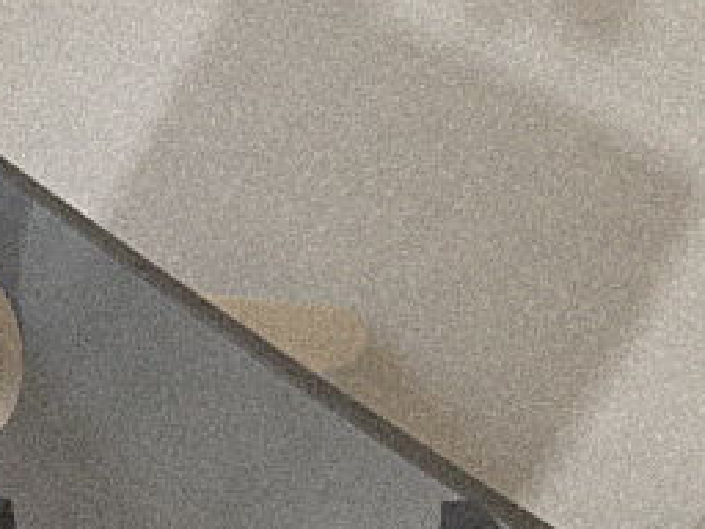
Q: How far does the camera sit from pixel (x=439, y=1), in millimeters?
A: About 980 mm
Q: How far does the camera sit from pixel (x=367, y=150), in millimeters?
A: About 990 mm
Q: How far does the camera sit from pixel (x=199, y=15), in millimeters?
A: About 1089 mm
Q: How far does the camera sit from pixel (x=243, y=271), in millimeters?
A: About 1024 mm
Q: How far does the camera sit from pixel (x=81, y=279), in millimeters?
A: About 270 mm
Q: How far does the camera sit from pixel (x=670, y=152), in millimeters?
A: About 874 mm
